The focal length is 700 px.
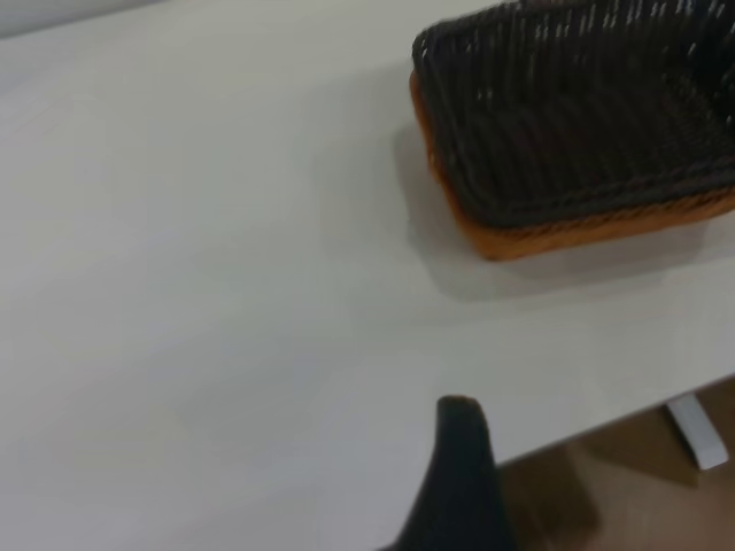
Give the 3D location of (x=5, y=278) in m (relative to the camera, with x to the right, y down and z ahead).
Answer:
(-0.311, -0.005, 0.597)

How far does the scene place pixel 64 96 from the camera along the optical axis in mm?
689

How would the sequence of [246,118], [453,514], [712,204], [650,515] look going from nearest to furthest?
[453,514] < [712,204] < [246,118] < [650,515]

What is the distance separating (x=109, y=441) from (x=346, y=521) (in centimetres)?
18.9

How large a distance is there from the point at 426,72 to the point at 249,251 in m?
0.213

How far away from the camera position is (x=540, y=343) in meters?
0.585

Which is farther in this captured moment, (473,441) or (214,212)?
(214,212)

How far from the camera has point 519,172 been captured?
0.602m

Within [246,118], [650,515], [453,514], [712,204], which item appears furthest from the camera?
[650,515]

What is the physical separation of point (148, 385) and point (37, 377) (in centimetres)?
8.7

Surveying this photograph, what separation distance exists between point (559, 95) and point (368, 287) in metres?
0.248

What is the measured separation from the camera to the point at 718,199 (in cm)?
54.5

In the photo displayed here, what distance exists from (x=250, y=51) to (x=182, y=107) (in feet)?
0.321

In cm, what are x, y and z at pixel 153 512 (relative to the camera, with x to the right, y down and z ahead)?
(-16.1, 16.6, 51.5)

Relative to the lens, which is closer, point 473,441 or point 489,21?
point 473,441

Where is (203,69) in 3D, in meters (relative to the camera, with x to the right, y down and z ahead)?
(-0.172, -0.216, 0.712)

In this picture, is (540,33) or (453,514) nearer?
(453,514)

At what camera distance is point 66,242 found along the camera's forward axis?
0.614 m

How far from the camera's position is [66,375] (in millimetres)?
559

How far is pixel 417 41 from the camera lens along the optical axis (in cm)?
57.7

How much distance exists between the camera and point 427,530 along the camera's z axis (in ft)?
0.279

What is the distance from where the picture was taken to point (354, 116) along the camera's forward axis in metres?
0.691

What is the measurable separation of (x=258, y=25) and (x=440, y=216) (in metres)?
0.294
